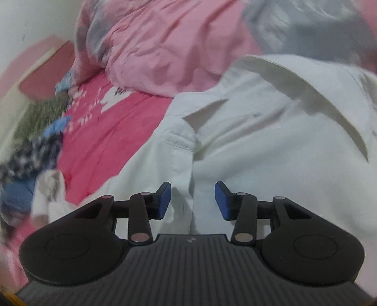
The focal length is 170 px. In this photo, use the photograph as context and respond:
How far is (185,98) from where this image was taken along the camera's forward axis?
0.673ft

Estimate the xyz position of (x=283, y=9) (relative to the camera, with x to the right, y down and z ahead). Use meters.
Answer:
(0.107, -0.155, 0.136)

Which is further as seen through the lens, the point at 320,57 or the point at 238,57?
the point at 238,57

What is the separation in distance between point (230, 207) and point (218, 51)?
7.50 inches

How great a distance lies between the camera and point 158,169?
174mm

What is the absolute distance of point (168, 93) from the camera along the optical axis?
0.903 feet

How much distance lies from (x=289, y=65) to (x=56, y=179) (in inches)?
17.80

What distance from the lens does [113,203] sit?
0.080 meters

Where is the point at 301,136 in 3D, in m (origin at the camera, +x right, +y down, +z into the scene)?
(0.092, -0.006, 0.126)

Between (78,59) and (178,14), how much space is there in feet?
2.343

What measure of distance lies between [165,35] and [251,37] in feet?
0.546

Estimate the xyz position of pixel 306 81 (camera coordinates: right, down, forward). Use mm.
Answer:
(100, -54, 121)

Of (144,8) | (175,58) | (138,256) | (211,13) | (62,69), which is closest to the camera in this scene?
(138,256)

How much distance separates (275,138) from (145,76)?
11.04 inches

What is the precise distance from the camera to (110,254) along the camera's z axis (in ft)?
0.143

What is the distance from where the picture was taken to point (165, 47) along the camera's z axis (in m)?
0.262

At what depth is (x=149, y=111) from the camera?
279mm

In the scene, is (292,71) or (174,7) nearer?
(292,71)

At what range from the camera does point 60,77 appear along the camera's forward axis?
0.893m

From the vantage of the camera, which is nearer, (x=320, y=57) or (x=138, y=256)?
(x=138, y=256)

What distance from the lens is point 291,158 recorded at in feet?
0.414

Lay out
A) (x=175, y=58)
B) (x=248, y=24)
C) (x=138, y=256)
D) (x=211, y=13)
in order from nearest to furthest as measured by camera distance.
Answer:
(x=138, y=256) → (x=248, y=24) → (x=211, y=13) → (x=175, y=58)

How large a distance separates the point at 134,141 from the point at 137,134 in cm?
1.2
